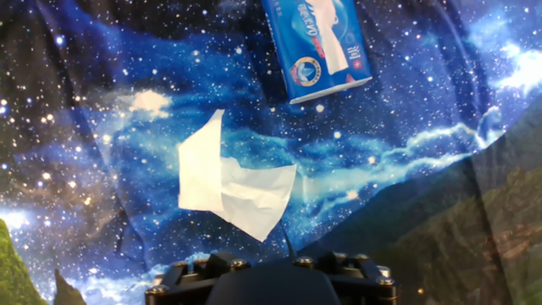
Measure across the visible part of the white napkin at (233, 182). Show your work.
Actual size ≈ 15.1 cm
Endpoints: (181, 143), (280, 218)
Size in pixels = √((280 − 181)² + (218 − 143)²) = 124 px
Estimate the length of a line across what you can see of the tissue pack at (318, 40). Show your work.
Actual size ≈ 9.2 cm
Endpoints: (277, 52), (359, 29)
Size in pixels = √((359 − 277)² + (52 − 29)²) = 85 px
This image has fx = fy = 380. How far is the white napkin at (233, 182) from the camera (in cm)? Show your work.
Distance = focal length × actual size / size in pixels = 380 × 15.1 / 124 = 46.3 cm
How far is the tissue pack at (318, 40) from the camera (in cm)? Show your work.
Distance = focal length × actual size / size in pixels = 380 × 9.2 / 85 = 41.1 cm
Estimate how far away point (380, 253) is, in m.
0.479
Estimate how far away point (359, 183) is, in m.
0.474
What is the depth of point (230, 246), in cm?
47.0
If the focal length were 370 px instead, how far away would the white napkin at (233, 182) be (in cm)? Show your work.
Distance = focal length × actual size / size in pixels = 370 × 15.1 / 124 = 45.1 cm
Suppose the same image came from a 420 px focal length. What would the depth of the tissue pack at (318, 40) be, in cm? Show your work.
Distance = focal length × actual size / size in pixels = 420 × 9.2 / 85 = 45.5 cm
